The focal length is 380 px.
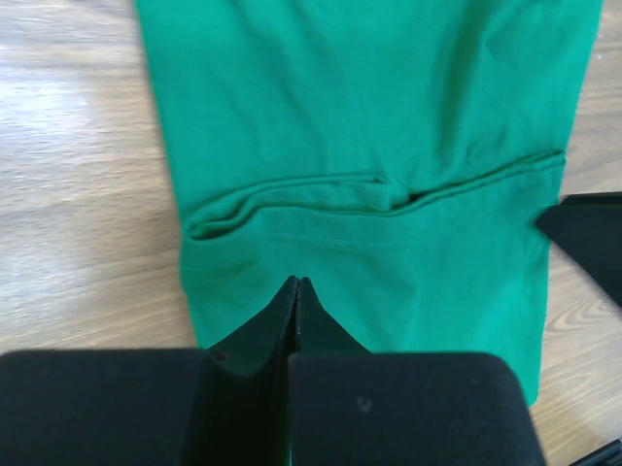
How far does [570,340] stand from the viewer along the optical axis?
1.010 ft

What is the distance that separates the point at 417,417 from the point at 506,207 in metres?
0.23

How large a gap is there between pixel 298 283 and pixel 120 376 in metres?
0.10

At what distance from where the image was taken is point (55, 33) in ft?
0.41

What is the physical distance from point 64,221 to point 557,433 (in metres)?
0.43

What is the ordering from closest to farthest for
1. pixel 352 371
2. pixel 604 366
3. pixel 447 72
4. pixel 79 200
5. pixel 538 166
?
pixel 352 371, pixel 79 200, pixel 447 72, pixel 538 166, pixel 604 366

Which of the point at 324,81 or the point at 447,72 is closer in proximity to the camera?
the point at 324,81

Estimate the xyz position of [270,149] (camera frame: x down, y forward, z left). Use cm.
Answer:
(-3.8, 16.5, 1.9)

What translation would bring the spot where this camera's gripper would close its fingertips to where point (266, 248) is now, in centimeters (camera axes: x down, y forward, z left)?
(-1.4, 2.4, 1.5)

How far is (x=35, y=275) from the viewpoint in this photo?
14.4 centimetres

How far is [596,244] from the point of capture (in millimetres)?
156

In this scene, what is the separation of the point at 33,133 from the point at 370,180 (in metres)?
0.14

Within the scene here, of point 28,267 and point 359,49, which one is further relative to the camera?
point 359,49

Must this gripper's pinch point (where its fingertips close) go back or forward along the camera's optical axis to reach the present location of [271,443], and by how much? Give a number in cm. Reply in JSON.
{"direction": "back", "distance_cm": 8.5}

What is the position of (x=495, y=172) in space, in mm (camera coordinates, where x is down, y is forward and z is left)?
(-38, 218, -105)

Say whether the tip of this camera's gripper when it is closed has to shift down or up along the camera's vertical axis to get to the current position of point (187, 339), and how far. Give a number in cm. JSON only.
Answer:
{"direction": "down", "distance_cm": 2.9}

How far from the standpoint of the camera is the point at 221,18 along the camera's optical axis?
14.2 centimetres

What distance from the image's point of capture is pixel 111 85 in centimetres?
13.5

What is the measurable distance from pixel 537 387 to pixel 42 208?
0.35 meters

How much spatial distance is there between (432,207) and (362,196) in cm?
4.4

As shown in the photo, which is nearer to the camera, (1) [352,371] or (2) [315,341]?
(1) [352,371]

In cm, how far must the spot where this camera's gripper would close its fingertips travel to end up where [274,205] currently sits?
4.1

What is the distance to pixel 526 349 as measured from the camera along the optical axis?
281 millimetres

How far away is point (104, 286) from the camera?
6.09 inches

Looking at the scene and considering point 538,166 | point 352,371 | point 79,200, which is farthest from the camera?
point 538,166

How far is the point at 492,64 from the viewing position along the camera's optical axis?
195 millimetres

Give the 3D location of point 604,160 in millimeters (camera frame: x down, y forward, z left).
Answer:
(-52, 254, -196)
